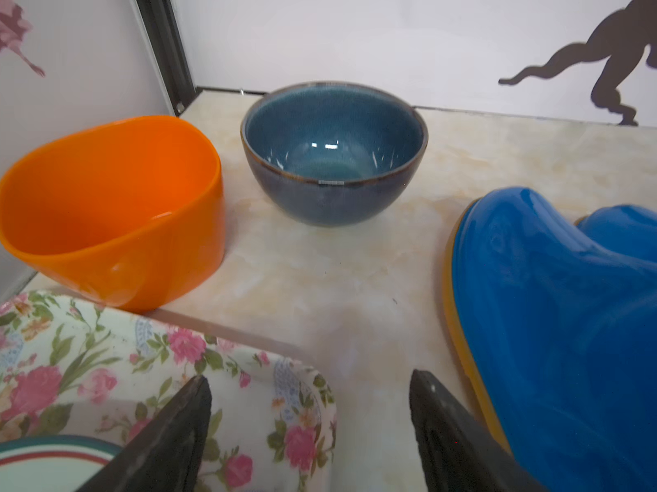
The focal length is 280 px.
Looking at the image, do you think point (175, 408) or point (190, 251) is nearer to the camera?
point (175, 408)

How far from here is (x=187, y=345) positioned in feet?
0.51

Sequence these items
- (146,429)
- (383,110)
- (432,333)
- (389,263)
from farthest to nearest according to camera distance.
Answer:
(383,110) > (389,263) > (432,333) > (146,429)

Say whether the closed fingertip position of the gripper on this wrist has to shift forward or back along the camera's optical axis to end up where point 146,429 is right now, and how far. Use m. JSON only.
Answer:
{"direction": "back", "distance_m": 0.030}

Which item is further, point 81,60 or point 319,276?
point 81,60

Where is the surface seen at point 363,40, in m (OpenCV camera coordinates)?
(0.045, -0.257, 0.364)

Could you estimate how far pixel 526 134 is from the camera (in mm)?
353

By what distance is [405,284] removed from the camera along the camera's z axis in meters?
0.21

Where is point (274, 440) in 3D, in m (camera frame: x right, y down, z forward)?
(-0.028, 0.092, 0.141)

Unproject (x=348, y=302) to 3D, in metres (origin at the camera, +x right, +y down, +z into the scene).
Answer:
(0.013, 0.036, 0.195)

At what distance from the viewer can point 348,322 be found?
0.610 feet

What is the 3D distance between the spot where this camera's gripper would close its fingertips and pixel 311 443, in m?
0.06

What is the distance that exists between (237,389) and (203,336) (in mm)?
34

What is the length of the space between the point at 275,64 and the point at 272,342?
37.5 centimetres

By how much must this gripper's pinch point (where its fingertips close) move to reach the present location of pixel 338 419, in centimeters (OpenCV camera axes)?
(1.3, 4.0, 5.6)

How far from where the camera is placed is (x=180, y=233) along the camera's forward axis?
5.59 inches

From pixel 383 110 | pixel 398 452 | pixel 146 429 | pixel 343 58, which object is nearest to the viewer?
pixel 146 429

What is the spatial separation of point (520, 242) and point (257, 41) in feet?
1.29

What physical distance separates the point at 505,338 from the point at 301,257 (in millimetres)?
133

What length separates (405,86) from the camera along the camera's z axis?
399 mm

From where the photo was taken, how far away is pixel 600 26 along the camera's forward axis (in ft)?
1.14

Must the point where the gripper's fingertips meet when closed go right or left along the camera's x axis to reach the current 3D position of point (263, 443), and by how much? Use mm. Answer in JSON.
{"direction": "left", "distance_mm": 25}

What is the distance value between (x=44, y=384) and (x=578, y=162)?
0.49 metres

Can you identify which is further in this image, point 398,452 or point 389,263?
point 389,263

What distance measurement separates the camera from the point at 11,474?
107 mm

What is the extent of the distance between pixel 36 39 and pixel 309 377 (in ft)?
1.16

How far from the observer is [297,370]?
14.9 cm
